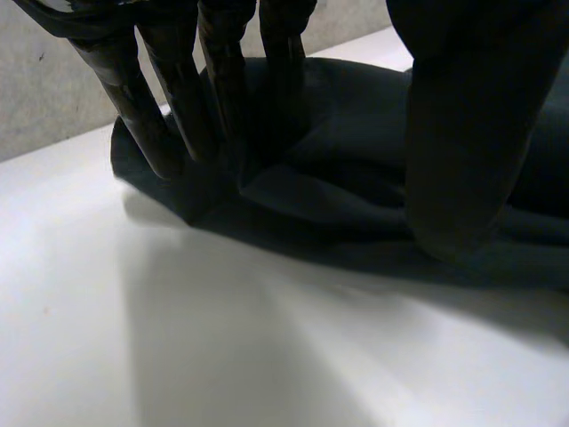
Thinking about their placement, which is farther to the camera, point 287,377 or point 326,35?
point 326,35

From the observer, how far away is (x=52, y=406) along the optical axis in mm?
130

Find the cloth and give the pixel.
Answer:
(339,197)

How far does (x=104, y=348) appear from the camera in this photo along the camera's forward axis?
148 mm

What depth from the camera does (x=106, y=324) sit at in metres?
0.16

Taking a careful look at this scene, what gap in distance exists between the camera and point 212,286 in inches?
6.61

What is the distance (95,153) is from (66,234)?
170 mm

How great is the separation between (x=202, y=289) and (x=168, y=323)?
0.02 m

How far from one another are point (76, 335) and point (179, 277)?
51 mm

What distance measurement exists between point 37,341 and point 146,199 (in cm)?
11.9

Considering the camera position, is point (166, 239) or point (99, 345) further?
point (166, 239)

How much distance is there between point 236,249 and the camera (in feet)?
0.61

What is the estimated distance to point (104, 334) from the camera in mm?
155

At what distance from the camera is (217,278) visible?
0.17 meters

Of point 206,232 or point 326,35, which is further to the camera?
point 326,35

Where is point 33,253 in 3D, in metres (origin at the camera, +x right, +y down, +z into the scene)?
(-0.164, 0.024, 0.226)

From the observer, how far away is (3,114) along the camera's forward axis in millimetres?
428

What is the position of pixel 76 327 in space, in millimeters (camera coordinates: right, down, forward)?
(-98, 52, 161)
